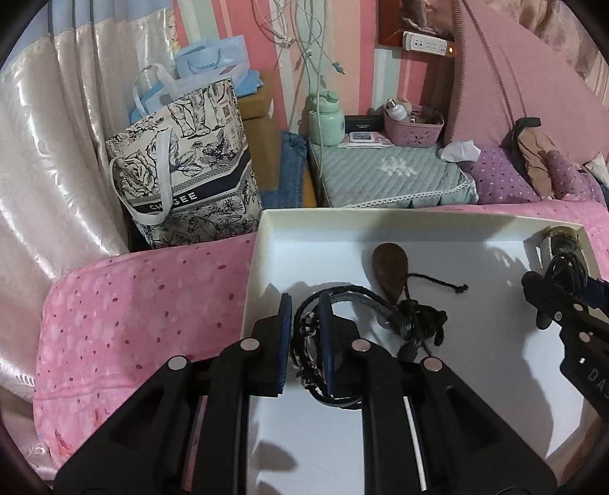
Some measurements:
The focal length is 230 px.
In this image, the depth of the surface at (386, 225) is roughly 0.139 metres.
Checking the surface at (166, 72) against the surface at (235, 240), the one with less depth is the surface at (235, 240).
From the surface at (166, 72) to the surface at (358, 355) it is 0.483 metres.
The surface at (386, 225) and the surface at (371, 335) sit about 0.067 metres from each other.
Checking the surface at (358, 355) against the surface at (371, 335), the farther from the camera turns out to be the surface at (371, 335).
From the lens, the surface at (301, 431) is about 0.099 metres away.
Along the camera's viewing axis, the surface at (295, 101) is 0.650 metres out.
The 3D distance between the surface at (235, 240) and the surface at (295, 101) comes to 0.654 metres.
